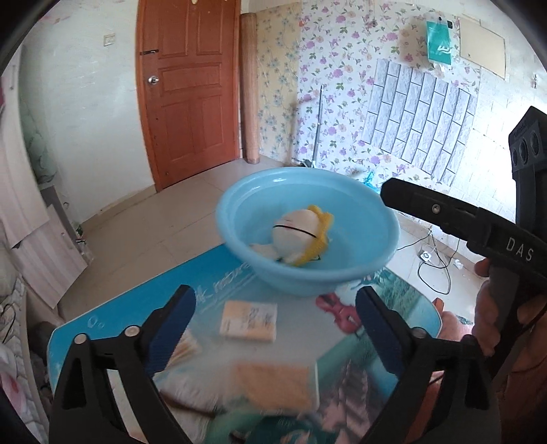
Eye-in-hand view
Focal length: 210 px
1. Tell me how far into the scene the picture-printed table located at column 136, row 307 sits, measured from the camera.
Around 0.25m.
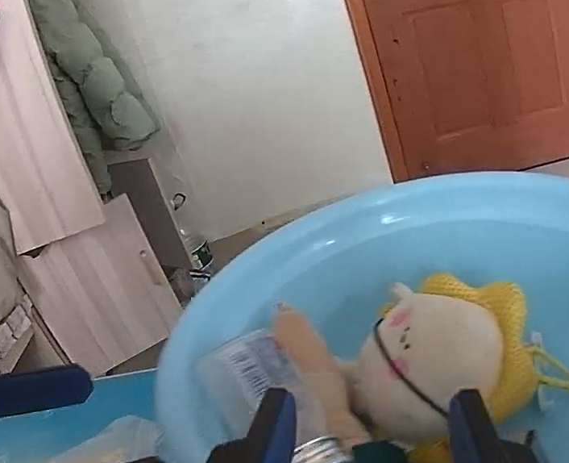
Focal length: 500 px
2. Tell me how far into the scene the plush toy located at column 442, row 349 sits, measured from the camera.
Around 0.21m.
